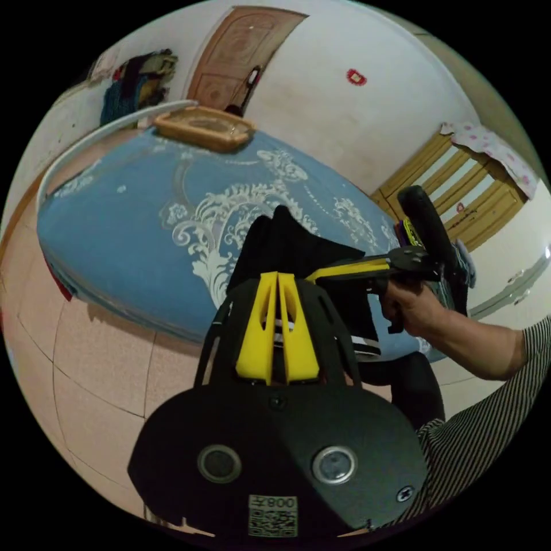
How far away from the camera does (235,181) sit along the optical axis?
0.489m

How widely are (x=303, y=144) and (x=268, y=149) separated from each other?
2308 millimetres

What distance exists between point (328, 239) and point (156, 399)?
1.143 metres

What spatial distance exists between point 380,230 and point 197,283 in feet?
3.736

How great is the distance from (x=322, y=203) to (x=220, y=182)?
46.6cm

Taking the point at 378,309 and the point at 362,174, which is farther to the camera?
the point at 362,174

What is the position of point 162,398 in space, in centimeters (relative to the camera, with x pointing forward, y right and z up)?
(57.9, -61.1, -61.3)

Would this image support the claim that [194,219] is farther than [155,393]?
No

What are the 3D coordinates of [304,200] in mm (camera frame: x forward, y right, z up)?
(627, 111, 346)

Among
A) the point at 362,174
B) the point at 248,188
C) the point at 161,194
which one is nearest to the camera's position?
the point at 161,194

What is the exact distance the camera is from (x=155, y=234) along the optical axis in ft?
0.955

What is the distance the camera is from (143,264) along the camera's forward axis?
259 mm

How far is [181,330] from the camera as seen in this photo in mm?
295

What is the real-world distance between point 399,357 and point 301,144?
323.6 cm

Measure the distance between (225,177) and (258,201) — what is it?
154 millimetres

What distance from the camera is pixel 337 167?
2555 mm

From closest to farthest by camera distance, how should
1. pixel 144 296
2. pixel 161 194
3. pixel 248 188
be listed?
pixel 144 296 → pixel 161 194 → pixel 248 188

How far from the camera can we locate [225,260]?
1.131 ft

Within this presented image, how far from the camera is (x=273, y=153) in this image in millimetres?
717

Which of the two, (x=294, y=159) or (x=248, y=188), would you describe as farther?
(x=294, y=159)

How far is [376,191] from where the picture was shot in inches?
109.56

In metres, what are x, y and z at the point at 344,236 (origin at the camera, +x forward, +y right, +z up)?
(0.649, 0.284, 0.197)

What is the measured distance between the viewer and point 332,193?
0.799m
